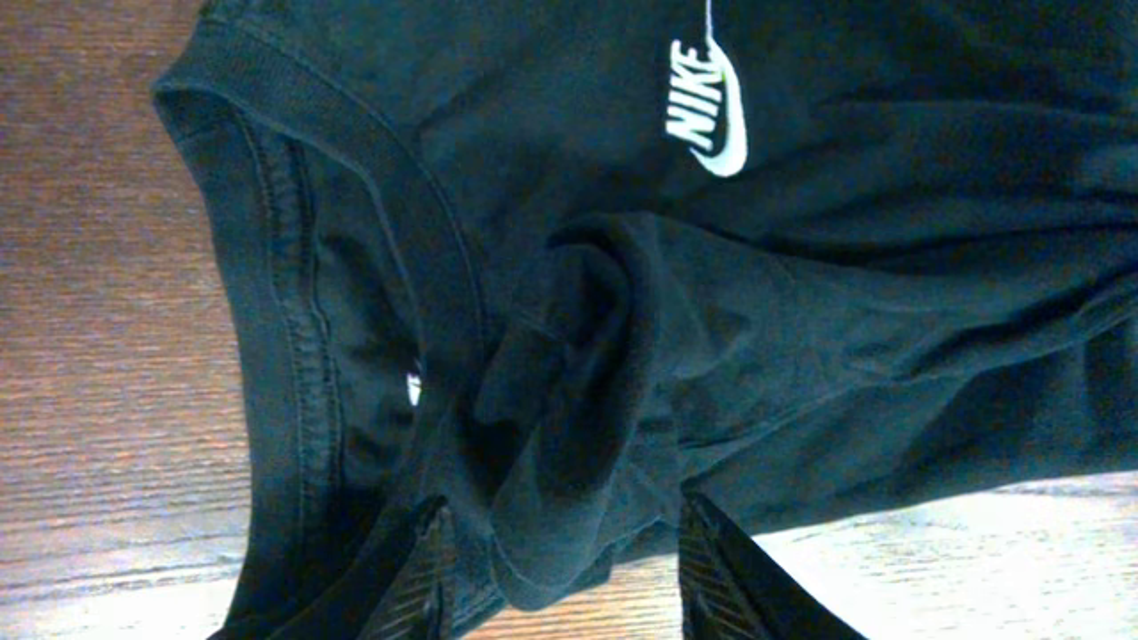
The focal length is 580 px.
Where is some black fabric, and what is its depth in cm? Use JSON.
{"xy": [815, 335], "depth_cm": 16.9}
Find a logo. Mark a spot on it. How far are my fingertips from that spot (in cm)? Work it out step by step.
Where the fingertips would meet: at (564, 525), depth ≈ 9.5 cm
Logo: at (705, 96), depth ≈ 16.3 cm
Forward = object depth - fingertip depth = 16.3 - 9.5 = 6.8 cm
Right of the fingertips ≈ 3.9 cm
Down from the fingertips ≈ -9.7 cm
Straight-line distance = √(forward² + right² + down²) = √(6.8² + 3.9² + (-9.7)²) = 12.5 cm
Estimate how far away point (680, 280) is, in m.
0.160
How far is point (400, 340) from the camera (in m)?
0.156
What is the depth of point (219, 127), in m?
0.146
